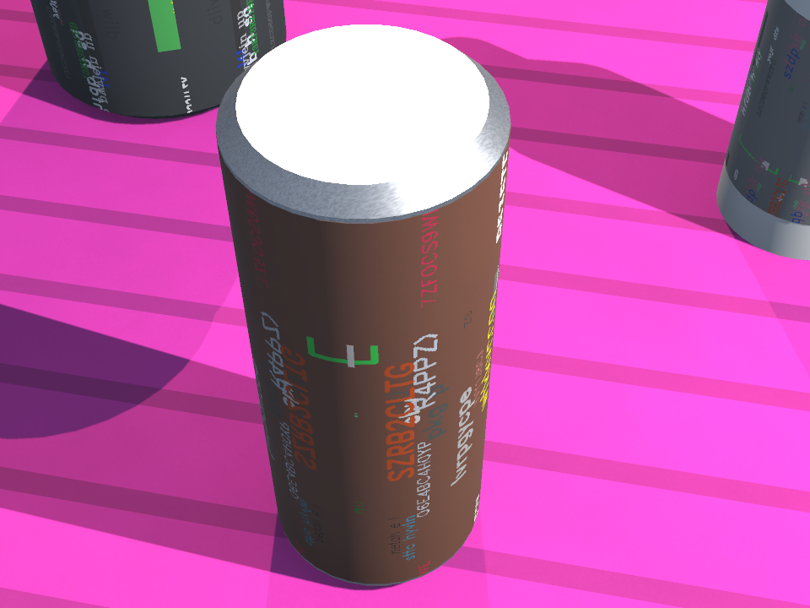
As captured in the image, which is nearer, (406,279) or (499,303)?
(406,279)

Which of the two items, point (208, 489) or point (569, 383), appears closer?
point (208, 489)

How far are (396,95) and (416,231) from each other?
0.027 metres

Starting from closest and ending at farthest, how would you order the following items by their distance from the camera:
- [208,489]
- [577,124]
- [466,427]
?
[466,427] → [208,489] → [577,124]

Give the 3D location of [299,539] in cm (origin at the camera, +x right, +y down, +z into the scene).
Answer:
(-2.6, 5.8, 28.1)

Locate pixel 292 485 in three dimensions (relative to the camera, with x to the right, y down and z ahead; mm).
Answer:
(-26, 42, 263)

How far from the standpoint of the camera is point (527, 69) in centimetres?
42.7

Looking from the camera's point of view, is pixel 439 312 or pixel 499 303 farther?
pixel 499 303

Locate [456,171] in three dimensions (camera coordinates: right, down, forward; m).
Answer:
(0.009, -0.022, 0.193)

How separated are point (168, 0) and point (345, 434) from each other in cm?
19.2

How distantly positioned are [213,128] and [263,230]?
21.6cm

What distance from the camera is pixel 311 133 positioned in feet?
0.646

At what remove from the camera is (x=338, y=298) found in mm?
204

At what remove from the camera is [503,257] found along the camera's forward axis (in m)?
0.363

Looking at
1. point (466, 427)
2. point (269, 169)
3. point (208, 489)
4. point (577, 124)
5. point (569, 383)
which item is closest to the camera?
point (269, 169)

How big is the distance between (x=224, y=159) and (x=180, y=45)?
0.197 m

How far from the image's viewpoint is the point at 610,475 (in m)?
0.309

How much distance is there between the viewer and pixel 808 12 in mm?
305

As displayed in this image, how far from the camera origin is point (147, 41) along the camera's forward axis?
1.238 ft

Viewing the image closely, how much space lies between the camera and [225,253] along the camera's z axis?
364mm

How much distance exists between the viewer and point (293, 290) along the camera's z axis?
8.12 inches

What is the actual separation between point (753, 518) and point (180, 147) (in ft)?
0.739

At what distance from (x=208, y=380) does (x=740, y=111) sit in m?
0.181
